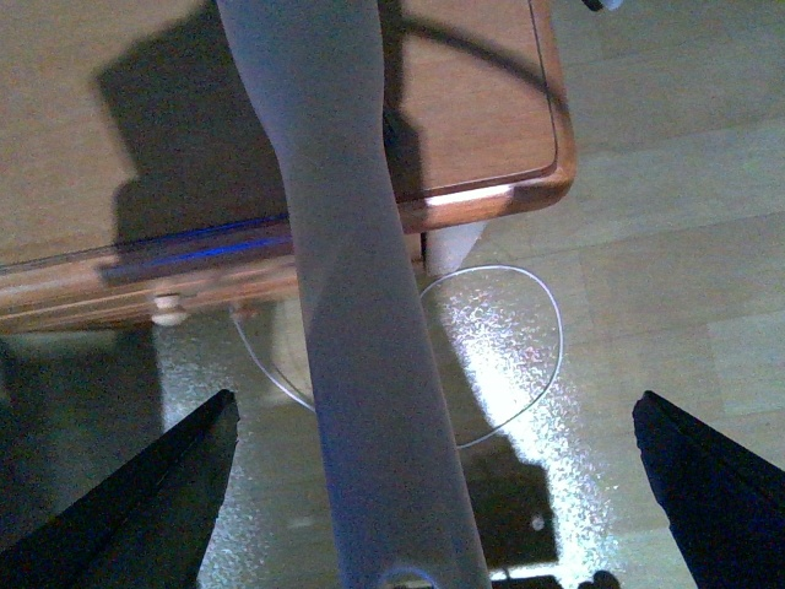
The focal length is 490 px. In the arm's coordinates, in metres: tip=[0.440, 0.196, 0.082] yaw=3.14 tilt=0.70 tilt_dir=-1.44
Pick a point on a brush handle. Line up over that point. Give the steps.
Brush handle: pixel (357, 308)
Spot straight below the gripper: (431, 410)
Gap right in the image ≈ -0.013 m
Gap up in the image ≈ 0.019 m
Image right, in the arm's axes = (cos(yaw), sin(yaw)) = (cos(3.14), sin(3.14)) = (-1.000, 0.002)
Image up, in the arm's axes = (-sin(yaw), cos(yaw)) = (-0.002, -1.000)
Move = gap right × image right + gap up × image up = -0.013 × (-1.000, 0.002) + 0.019 × (-0.002, -1.000) = (0.013, -0.019) m
New position = tip + move = (0.440, 0.196) + (0.013, -0.019) = (0.453, 0.177) m
Length of the move = √(0.013² + (-0.019)²) = 0.023 m
Lined up before moving (within 0.02 m)? 0.023 ≥ 0.02, so no
